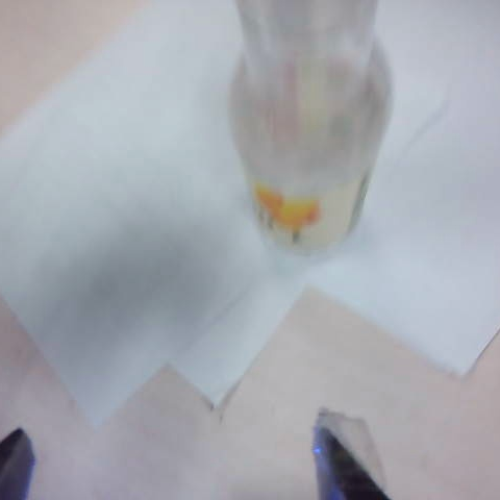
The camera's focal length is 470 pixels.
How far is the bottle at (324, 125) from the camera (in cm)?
17.5
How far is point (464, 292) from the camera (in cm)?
27.9
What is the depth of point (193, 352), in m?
0.298
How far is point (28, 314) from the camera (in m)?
0.322
